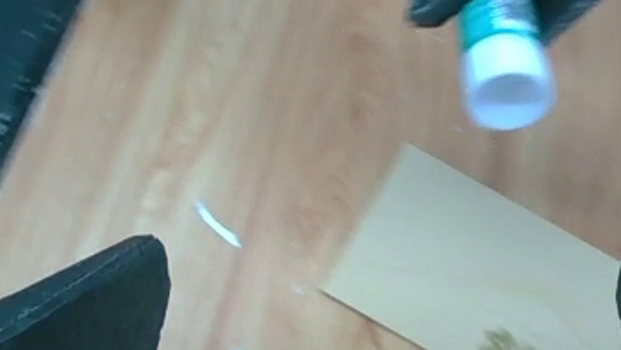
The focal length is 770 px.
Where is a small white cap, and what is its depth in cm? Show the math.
Location: (505, 66)
Opposite edges: (503, 33), (513, 129)
Size in pixels = sqrt((513 - 503)**2 + (129 - 33)**2) = 97 px
Actual size ~ 2.2 cm
Depth = focal length * actual size / size in pixels = 770 * 2.2 / 97 = 17.5 cm
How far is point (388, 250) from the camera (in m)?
0.43
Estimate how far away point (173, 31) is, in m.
0.46
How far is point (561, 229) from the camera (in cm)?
47.0
